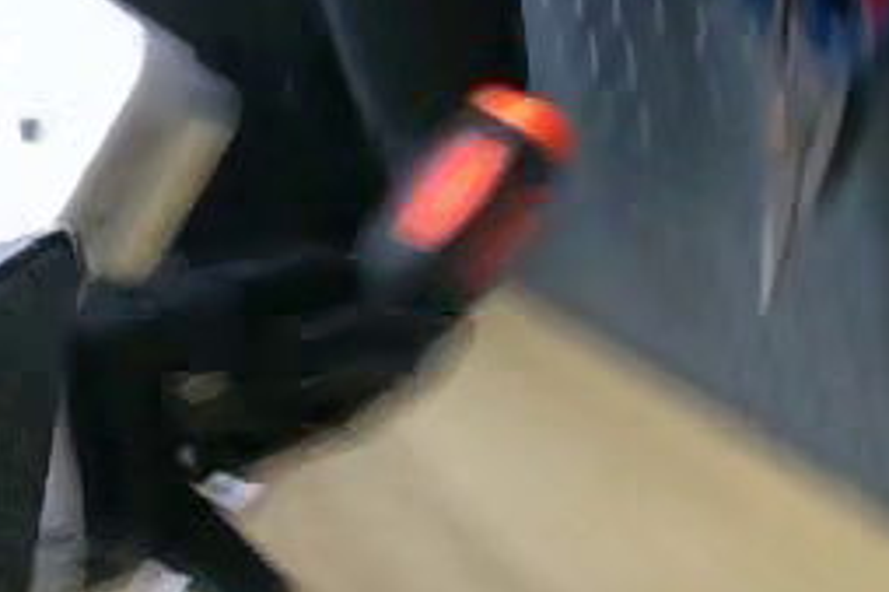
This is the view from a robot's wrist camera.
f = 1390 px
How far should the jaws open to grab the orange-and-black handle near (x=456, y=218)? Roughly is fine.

Roughly 3 centimeters.

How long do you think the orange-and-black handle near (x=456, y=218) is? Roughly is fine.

Best guess, 6 centimeters.

